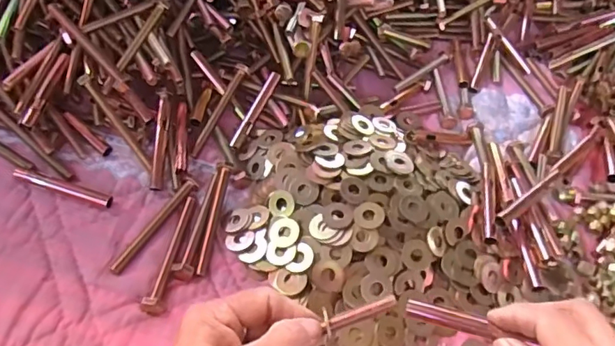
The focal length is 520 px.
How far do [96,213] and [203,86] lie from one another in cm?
16.7

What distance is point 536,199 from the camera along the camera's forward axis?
17.37 inches

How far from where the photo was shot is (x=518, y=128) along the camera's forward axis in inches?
21.54

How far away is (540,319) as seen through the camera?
0.281m

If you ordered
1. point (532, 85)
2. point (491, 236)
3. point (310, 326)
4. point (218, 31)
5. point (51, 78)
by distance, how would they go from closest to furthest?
point (310, 326) < point (491, 236) < point (51, 78) < point (218, 31) < point (532, 85)

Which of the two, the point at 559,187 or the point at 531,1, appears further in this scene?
the point at 531,1

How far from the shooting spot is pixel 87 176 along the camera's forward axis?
45.7 cm

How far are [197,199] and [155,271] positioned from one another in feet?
0.242

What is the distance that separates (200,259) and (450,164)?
24.7 cm

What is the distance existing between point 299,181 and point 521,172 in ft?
0.694

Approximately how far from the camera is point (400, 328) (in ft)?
1.305

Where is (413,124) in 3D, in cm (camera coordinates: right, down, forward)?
(11.0, -5.1, 53.9)

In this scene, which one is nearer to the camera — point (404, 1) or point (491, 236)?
point (491, 236)

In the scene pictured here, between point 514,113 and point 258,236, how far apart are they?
31.7cm

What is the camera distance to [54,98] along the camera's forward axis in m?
0.481

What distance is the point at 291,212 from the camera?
1.406ft

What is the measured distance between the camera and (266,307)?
1.022 feet

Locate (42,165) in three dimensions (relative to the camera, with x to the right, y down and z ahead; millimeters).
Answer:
(-233, -6, 454)

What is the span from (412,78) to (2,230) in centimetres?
41.9

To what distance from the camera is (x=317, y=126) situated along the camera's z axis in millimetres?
488

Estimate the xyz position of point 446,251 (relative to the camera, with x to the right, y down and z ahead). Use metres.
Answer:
(0.114, 0.064, 0.423)

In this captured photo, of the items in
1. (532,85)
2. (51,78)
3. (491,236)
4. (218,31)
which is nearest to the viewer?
(491,236)

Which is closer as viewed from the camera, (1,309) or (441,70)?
(1,309)
